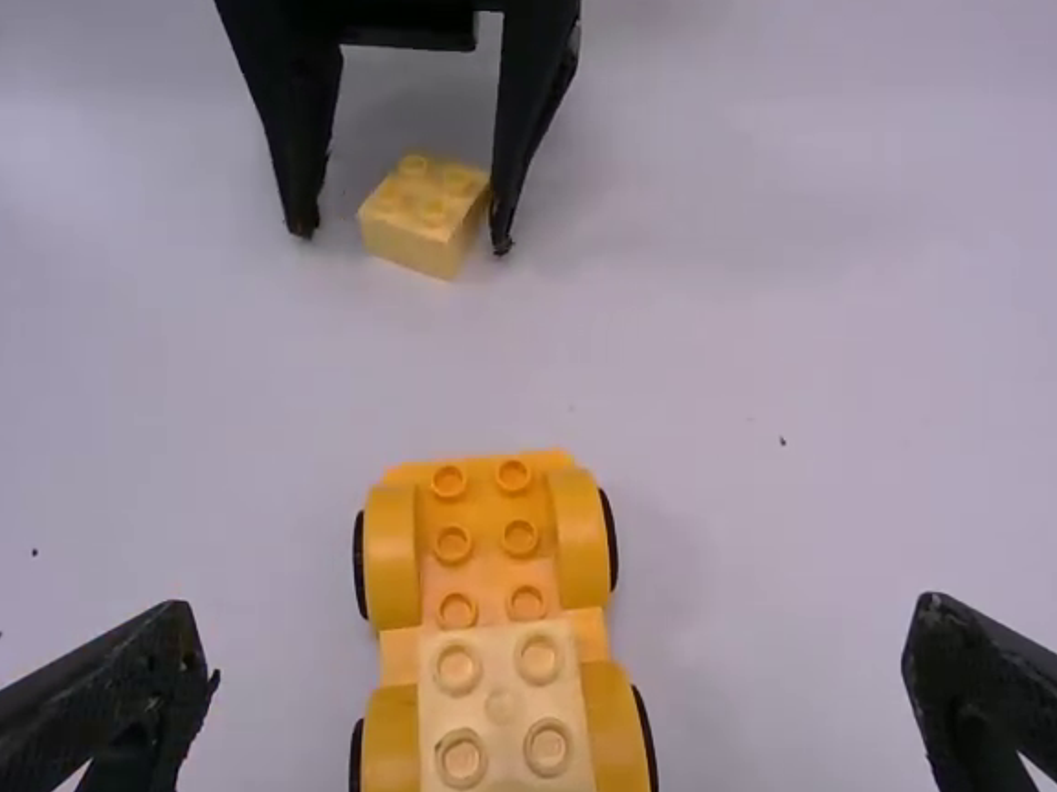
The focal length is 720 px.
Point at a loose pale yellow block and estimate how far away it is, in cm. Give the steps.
Position in the image: (424, 217)
Edge pixels: (400, 265), (443, 158)
Apparent span = √((443 - 400)² + (265 - 158)²) = 115 px
Real span ≈ 4.0 cm
Depth = focal length × real span / apparent span = 720 × 4.0 / 115 = 25.0 cm
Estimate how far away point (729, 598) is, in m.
0.19
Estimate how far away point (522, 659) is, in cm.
13.9
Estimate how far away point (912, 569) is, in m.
0.20
